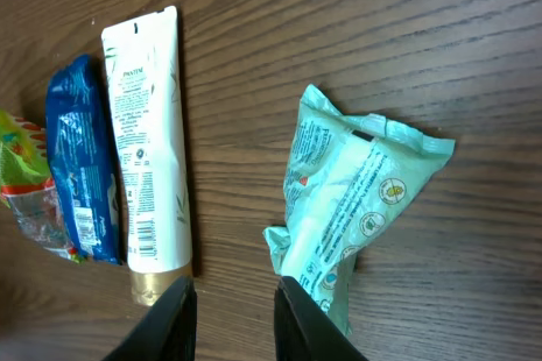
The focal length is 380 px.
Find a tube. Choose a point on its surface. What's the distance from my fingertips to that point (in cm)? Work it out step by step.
Where the fingertips would meet: at (232, 296), depth ≈ 9.5 cm
Tube: at (139, 42), depth ≈ 28.1 cm
Ahead = object depth - fingertip depth = 28.1 - 9.5 = 18.6 cm
Right of the fingertips ≈ -6.9 cm
Down from the fingertips ≈ -12.1 cm
Straight-line distance = √(ahead² + right² + down²) = √(18.6² + (-6.9)² + (-12.1)²) = 23.2 cm
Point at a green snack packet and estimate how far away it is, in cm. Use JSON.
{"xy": [22, 186], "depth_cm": 33.4}
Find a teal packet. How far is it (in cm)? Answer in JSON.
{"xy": [365, 160], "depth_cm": 18.1}
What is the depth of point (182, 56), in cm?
27.8
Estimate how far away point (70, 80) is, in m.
0.321
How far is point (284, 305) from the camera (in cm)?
8.1
